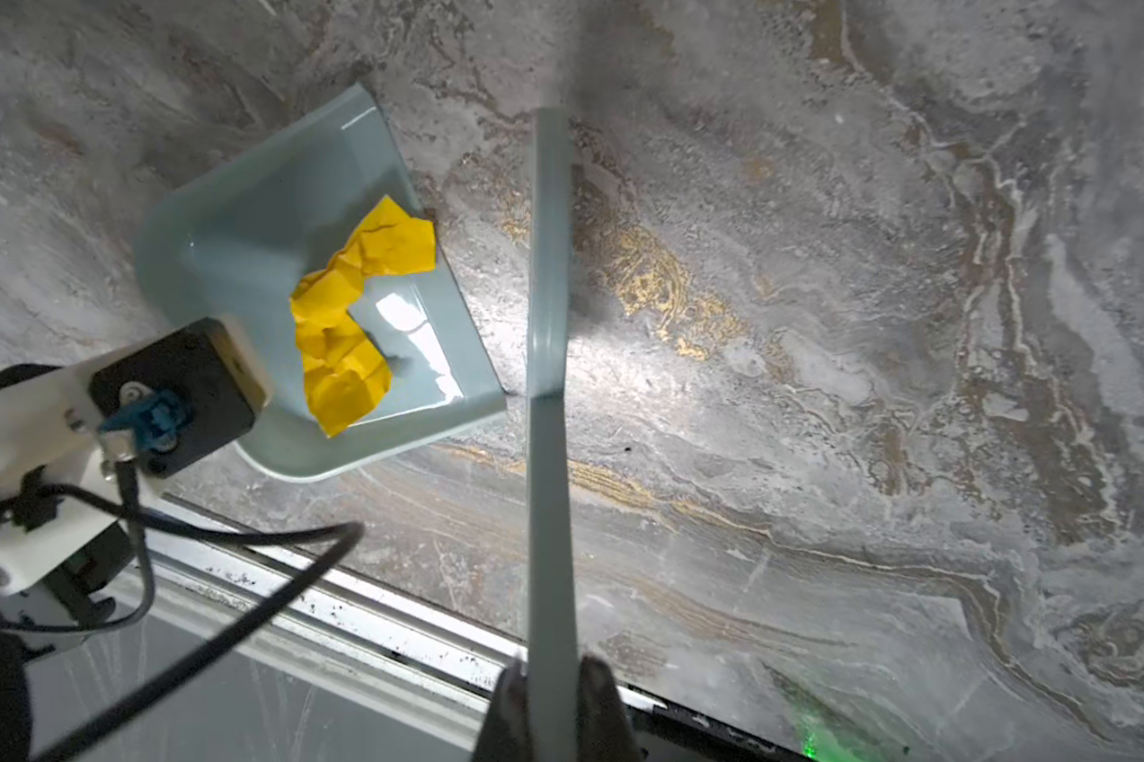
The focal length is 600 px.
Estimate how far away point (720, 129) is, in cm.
20.3
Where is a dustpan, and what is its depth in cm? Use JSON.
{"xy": [231, 242], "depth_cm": 26.1}
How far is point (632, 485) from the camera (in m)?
0.26
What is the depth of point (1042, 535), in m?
0.23
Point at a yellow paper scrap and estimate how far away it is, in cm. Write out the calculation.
Position in the image: (393, 245)
Edges: (312, 414), (393, 200)
Span in pixels = sqrt((393 - 312)^2 + (414 - 200)^2) = 229 px
Physical span: about 8.9 cm
Depth = focal length * physical span / span in pixels = 600 * 8.9 / 229 = 23.3 cm
